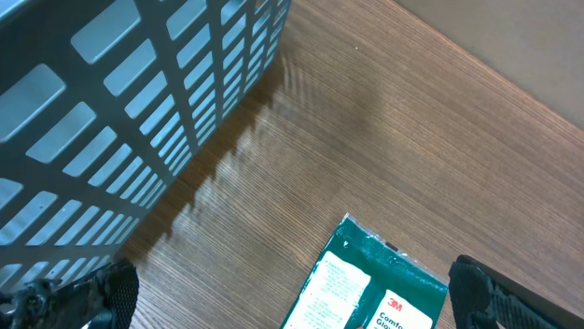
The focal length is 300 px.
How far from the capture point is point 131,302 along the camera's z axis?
0.091 metres

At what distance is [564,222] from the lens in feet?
1.216

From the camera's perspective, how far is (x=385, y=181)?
1.183 feet

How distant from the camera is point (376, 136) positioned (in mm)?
379

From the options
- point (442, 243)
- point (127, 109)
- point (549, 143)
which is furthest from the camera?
point (549, 143)

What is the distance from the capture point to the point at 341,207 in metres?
0.344

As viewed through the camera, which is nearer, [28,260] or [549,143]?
[28,260]

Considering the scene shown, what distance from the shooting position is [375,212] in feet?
1.139

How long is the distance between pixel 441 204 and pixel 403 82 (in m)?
0.169

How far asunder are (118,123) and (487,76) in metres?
0.476

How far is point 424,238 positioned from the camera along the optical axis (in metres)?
0.343

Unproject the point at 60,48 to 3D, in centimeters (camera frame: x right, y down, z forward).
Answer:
(-7.3, -3.6, 9.5)

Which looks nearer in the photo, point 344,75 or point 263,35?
point 263,35

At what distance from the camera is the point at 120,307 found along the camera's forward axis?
0.085 metres

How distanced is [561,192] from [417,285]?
0.245 meters

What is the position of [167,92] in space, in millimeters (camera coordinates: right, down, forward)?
(-71, -41, 173)

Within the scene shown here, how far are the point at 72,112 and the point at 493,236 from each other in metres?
0.415

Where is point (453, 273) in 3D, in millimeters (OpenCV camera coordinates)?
(49, 33, 89)

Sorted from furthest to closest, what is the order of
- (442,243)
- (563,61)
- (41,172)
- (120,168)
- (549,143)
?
1. (549,143)
2. (563,61)
3. (442,243)
4. (120,168)
5. (41,172)

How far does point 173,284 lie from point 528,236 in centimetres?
41.0

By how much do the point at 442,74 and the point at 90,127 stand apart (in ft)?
1.419

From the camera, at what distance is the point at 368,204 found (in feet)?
1.145
